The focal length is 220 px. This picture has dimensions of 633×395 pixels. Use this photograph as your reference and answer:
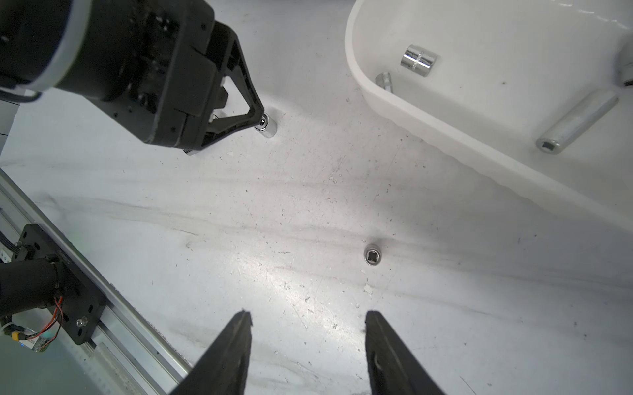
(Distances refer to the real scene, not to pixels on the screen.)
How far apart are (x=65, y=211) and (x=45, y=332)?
6.27 inches

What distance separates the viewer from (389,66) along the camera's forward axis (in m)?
0.218

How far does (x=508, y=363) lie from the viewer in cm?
17.7

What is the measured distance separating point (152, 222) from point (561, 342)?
0.421 m

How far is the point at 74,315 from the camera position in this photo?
30.0 cm

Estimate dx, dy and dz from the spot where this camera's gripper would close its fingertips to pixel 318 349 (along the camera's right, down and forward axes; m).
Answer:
(0.010, 0.090, 0.124)

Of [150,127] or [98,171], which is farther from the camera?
[98,171]

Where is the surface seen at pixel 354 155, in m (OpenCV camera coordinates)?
(0.046, -0.039, 0.223)

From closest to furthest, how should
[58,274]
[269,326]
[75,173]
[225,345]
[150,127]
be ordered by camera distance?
[225,345] → [150,127] → [269,326] → [58,274] → [75,173]

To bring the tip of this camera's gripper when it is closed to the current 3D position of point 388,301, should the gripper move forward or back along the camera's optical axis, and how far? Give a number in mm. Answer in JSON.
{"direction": "forward", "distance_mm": 109}

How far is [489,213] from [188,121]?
23.5 centimetres

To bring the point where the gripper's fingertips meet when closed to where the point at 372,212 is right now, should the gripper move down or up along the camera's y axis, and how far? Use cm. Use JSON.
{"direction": "up", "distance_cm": 3.7}

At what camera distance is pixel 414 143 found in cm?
20.8

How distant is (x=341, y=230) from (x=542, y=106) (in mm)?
191

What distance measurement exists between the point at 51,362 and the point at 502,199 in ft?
1.941

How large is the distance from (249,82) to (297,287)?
18.4 cm

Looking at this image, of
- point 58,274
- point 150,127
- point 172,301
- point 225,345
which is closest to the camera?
point 225,345

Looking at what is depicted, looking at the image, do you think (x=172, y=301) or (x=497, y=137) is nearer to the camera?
(x=497, y=137)

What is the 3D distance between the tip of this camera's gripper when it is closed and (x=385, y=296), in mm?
136

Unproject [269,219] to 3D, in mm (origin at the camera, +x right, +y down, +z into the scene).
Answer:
(-43, 22, 243)

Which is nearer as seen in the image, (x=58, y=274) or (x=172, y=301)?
(x=172, y=301)

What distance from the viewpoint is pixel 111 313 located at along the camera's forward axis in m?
0.297

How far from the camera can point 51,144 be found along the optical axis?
35.8cm

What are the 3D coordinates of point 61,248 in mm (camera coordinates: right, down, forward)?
(-363, 69, 324)

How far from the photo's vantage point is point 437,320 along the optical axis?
0.193 meters

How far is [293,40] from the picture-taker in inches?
9.83

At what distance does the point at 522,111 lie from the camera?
0.184 meters
